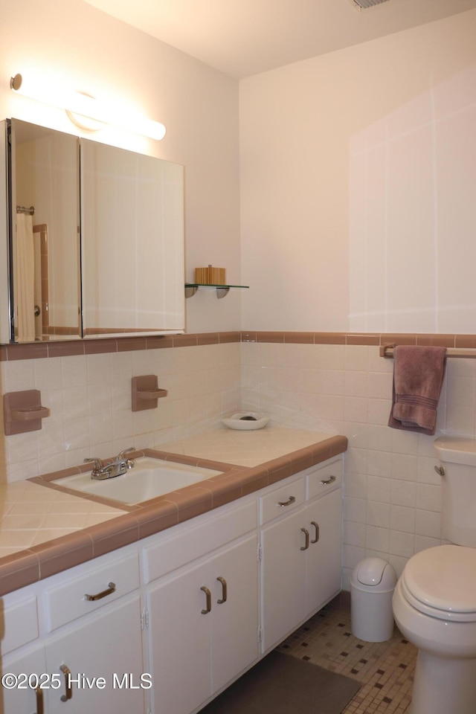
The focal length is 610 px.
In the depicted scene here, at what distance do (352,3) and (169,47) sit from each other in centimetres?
82

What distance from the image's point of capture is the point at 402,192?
2596mm

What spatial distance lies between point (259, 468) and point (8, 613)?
3.42 feet

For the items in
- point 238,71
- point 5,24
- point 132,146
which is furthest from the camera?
point 238,71

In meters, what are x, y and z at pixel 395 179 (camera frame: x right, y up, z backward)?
(0.67, 0.76, -2.61)

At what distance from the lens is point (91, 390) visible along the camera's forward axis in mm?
2309

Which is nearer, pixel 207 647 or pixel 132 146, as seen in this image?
pixel 207 647

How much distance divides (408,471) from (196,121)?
1.84 meters

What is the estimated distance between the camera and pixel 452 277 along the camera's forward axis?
250 centimetres

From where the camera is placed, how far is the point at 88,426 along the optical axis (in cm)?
231

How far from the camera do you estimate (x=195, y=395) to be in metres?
2.83

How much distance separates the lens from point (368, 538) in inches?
109

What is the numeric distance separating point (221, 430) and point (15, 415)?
44.9 inches

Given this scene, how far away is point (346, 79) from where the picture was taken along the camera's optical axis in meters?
2.73

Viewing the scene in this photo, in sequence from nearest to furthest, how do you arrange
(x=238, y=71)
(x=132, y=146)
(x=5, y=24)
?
(x=5, y=24) → (x=132, y=146) → (x=238, y=71)

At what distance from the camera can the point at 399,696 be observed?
7.25 feet

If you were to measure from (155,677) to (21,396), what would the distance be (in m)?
0.98

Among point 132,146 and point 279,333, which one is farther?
point 279,333

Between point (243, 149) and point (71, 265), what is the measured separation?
1.41 metres

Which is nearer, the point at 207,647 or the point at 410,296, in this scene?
the point at 207,647

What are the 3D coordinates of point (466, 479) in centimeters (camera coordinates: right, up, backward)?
(88, -47, -235)

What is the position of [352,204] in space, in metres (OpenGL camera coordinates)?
(0.52, 0.69, -2.74)

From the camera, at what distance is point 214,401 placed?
9.71 feet
